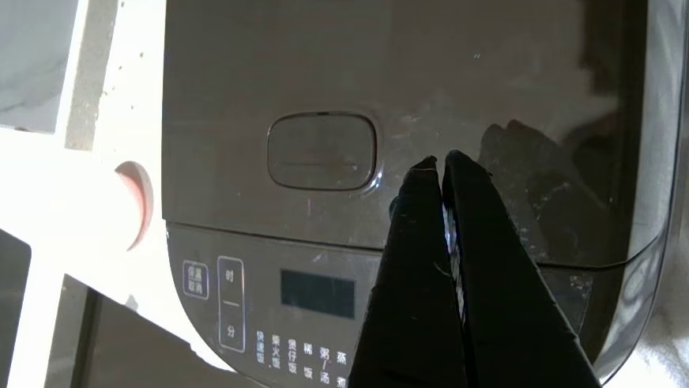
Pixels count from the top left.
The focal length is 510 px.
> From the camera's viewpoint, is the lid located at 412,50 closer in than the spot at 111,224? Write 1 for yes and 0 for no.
1
